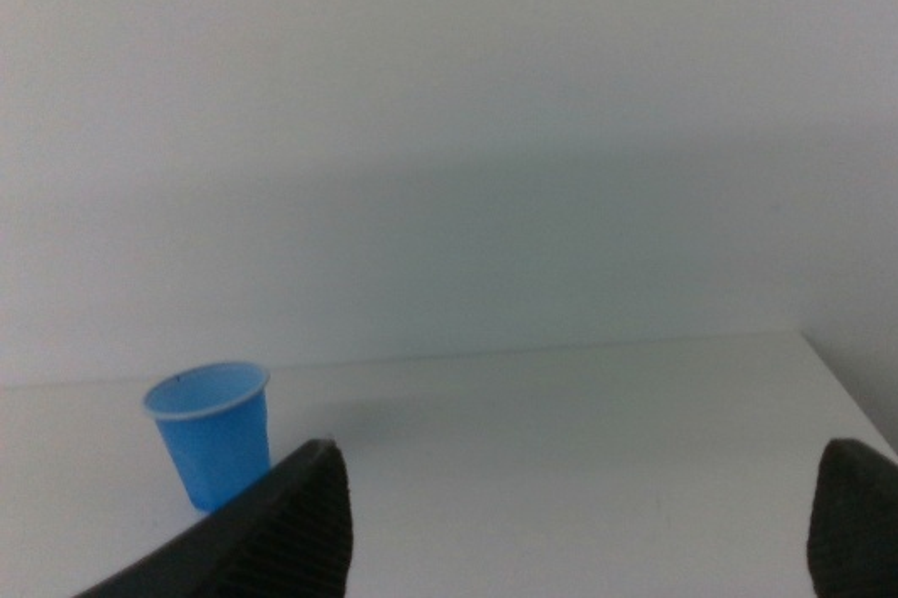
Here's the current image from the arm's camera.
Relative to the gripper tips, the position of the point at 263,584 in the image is lower.
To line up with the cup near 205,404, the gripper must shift left.
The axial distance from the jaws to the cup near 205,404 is 325 mm.
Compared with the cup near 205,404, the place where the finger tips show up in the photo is lower.
